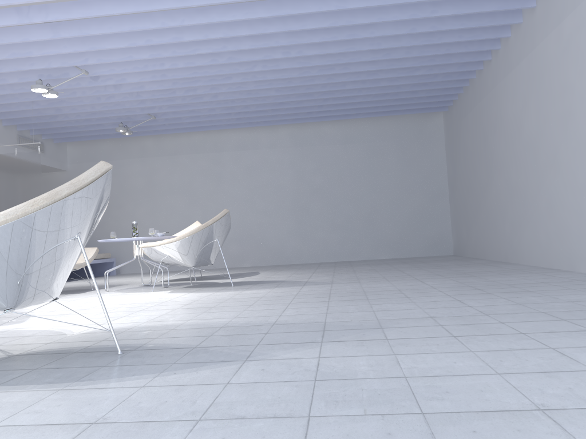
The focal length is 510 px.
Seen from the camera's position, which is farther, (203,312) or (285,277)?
(285,277)

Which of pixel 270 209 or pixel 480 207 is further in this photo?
pixel 270 209

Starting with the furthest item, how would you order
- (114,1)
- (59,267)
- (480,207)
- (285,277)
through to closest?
(480,207) > (285,277) > (114,1) > (59,267)

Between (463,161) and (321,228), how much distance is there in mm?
2715

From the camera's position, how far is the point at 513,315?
7.51ft

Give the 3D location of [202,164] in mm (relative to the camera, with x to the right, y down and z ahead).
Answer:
(-1677, -1011, 9384)

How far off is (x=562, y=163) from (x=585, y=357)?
11.1ft

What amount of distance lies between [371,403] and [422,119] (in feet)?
27.7

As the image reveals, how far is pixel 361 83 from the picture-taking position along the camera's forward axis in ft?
22.9

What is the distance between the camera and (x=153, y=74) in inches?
242

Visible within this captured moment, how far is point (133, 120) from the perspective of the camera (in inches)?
315

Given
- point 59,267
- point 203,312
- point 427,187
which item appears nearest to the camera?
point 59,267

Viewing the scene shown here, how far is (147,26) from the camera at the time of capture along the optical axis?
4.71 m

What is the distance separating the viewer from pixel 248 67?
19.8ft

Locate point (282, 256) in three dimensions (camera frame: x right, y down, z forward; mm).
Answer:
(-181, 678, 9176)

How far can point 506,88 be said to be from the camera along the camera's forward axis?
5694 millimetres

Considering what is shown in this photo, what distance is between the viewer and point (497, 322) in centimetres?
216

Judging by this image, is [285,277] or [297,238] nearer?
[285,277]

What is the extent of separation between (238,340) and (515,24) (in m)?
4.81

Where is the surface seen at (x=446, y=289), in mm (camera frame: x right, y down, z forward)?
(1066, 486, 3519)

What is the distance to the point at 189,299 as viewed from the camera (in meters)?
3.89

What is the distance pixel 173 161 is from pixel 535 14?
653cm

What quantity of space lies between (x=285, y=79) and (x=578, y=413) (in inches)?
241
